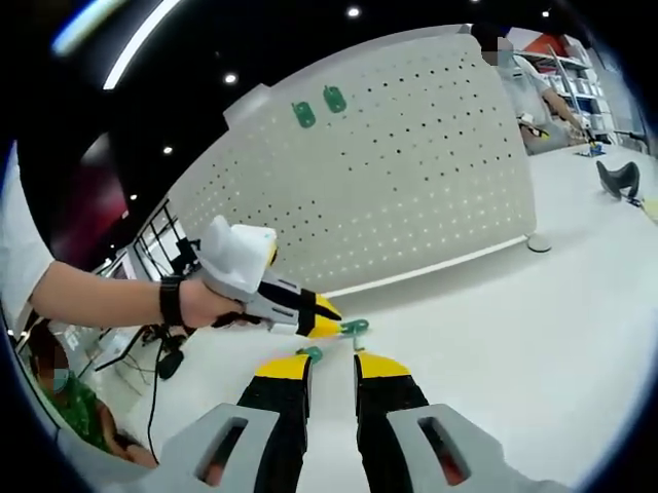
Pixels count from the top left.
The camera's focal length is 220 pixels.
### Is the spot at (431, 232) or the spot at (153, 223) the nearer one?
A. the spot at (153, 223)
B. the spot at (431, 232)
B

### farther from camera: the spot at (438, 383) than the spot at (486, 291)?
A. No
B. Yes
A

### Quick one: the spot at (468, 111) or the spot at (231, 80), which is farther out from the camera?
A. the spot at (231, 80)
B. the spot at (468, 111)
A

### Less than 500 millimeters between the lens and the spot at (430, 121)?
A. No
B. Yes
B

